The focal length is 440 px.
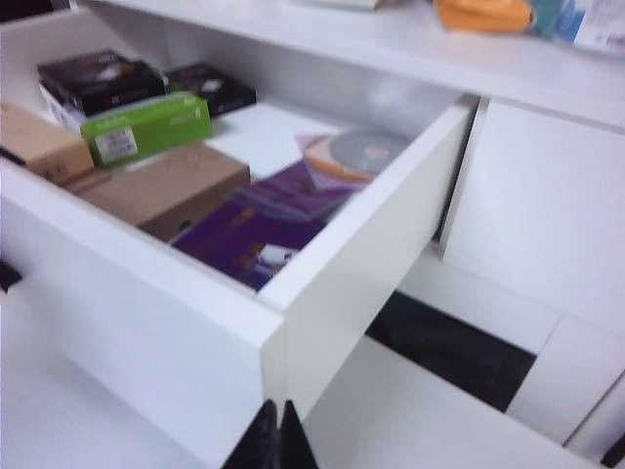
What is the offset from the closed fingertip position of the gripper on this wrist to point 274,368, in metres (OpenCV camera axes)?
(-0.011, 0.024, 0.105)

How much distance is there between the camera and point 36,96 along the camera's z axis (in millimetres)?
587

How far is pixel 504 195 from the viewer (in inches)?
15.85

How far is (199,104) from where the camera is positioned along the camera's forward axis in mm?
532

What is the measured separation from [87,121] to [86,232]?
1.049 feet

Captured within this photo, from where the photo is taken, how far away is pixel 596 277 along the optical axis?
39.7 centimetres

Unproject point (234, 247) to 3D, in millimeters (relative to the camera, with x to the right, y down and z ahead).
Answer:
(-70, 12, 371)

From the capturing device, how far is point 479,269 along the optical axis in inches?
18.16

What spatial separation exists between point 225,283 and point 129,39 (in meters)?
0.604

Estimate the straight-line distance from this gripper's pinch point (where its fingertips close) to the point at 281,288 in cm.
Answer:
13.3

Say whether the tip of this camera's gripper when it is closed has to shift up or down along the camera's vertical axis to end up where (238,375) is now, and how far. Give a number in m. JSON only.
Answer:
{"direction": "down", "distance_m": 0.028}

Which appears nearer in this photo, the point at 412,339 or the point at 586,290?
the point at 586,290

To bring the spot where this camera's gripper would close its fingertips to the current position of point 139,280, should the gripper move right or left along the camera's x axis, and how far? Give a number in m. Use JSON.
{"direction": "left", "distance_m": 0.075}

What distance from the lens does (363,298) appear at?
33.8 centimetres

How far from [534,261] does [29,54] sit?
0.639 m

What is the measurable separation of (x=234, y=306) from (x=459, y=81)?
0.923 feet

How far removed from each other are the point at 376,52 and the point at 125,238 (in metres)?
0.280

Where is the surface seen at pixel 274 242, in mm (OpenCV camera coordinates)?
(-37, 8, 377)

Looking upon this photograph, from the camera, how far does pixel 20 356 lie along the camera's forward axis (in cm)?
50.8

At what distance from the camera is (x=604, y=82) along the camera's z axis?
0.352m

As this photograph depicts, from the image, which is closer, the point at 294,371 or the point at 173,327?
the point at 173,327

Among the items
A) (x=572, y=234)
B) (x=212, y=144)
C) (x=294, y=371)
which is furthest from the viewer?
(x=212, y=144)

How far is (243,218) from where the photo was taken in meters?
0.403

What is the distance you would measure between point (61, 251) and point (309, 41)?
29.3 centimetres

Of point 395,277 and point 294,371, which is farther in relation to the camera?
point 395,277

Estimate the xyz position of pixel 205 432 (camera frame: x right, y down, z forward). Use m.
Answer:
(-0.071, 0.125, 0.281)

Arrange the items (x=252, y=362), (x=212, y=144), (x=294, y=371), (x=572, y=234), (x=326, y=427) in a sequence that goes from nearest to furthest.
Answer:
(x=252, y=362)
(x=294, y=371)
(x=572, y=234)
(x=326, y=427)
(x=212, y=144)
